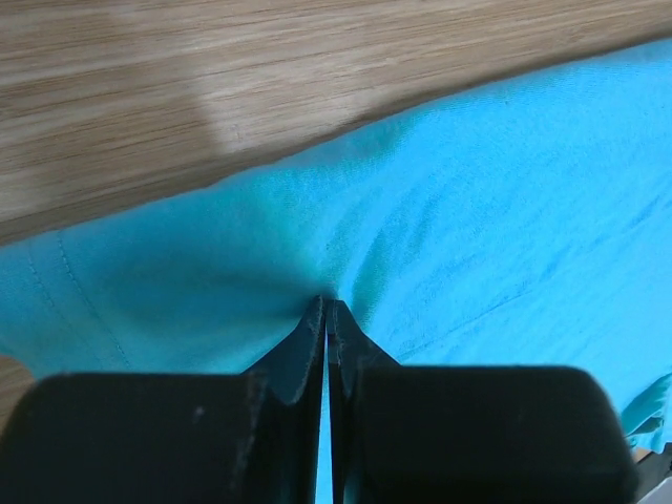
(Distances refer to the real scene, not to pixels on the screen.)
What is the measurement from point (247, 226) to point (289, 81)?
4.3 centimetres

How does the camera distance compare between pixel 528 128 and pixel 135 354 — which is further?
pixel 528 128

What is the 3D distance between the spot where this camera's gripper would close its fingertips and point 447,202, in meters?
0.060

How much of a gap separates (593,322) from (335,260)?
206 mm

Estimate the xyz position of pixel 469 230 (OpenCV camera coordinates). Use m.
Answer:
(0.054, -0.010, 0.169)

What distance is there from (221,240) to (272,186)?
2.2cm

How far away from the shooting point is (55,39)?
0.289 ft

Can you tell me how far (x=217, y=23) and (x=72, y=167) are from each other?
50 mm

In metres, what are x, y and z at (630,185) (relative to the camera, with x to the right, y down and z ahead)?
(0.150, -0.035, 0.208)

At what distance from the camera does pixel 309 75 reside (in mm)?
116

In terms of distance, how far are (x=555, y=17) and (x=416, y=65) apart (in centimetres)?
6.2

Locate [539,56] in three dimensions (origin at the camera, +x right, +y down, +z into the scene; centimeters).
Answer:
(7.5, -7.3, 15.1)

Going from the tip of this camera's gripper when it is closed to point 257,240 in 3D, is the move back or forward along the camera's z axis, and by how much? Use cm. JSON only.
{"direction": "back", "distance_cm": 2.1}

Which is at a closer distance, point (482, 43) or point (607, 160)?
point (482, 43)

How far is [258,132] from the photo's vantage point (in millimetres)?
116

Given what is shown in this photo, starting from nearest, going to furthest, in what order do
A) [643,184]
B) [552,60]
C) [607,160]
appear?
[552,60], [607,160], [643,184]

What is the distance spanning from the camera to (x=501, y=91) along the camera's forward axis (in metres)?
0.144

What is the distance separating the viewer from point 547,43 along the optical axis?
0.493ft

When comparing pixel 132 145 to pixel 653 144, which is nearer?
pixel 132 145

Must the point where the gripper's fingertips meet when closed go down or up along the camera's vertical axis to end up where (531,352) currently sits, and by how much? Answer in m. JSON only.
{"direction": "down", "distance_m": 0.039}

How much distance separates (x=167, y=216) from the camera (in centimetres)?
11.2

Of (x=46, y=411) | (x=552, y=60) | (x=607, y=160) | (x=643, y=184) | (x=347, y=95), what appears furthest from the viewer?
(x=643, y=184)

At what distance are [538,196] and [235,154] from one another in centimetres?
13.2

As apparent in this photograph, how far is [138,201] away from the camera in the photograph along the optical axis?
110 millimetres

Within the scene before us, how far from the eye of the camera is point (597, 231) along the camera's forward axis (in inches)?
8.44

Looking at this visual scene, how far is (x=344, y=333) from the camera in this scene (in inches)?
4.27

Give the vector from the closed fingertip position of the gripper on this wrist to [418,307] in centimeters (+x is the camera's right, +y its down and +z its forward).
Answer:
(3.8, 0.4, 2.6)
